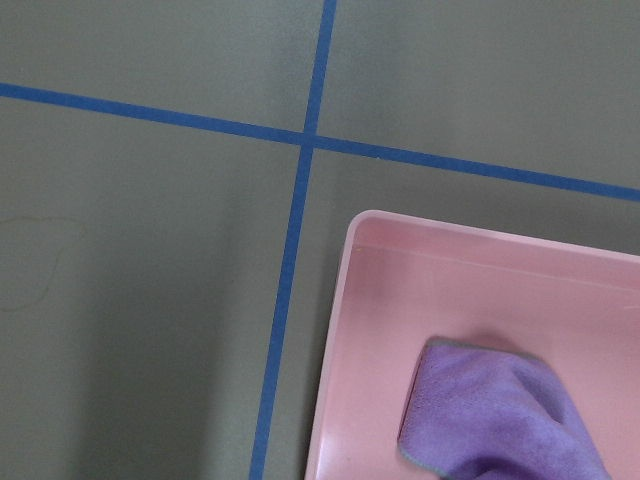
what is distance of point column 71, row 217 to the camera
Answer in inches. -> 13.5 inches.
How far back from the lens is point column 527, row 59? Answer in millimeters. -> 381 millimeters.
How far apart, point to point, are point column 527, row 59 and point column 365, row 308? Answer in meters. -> 0.245 meters.
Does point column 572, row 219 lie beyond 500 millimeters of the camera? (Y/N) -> N.
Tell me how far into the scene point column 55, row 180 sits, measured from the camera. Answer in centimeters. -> 34.5 centimeters.
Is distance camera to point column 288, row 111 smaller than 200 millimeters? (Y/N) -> N.
